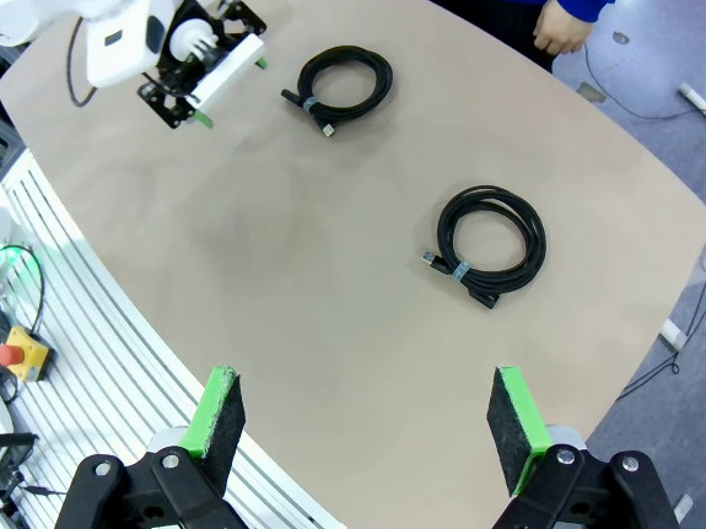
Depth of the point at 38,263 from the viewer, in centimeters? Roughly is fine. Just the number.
73

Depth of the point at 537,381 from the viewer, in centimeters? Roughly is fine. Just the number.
45

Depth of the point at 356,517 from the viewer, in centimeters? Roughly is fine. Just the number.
43

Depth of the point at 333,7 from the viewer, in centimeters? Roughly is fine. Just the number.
61

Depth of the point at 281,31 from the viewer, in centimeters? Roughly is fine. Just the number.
61

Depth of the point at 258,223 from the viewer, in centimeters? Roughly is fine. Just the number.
53

